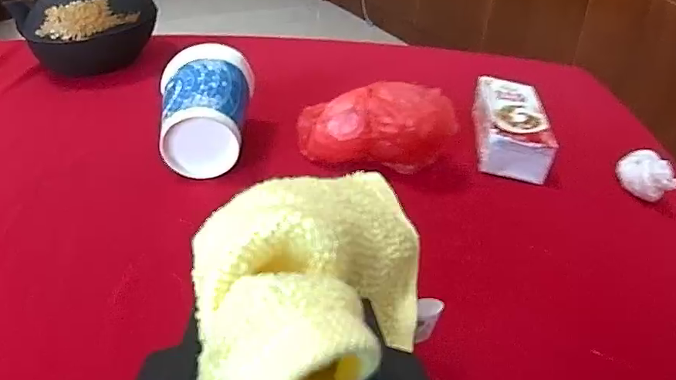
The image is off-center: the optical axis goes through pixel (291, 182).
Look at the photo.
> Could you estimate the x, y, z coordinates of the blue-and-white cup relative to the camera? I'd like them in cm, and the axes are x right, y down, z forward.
(-4.6, -4.7, 29.0)
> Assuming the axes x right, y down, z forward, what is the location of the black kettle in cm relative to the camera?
(-18.1, -15.7, 40.6)
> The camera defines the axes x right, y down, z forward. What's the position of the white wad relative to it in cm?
(29.2, -1.6, 29.2)
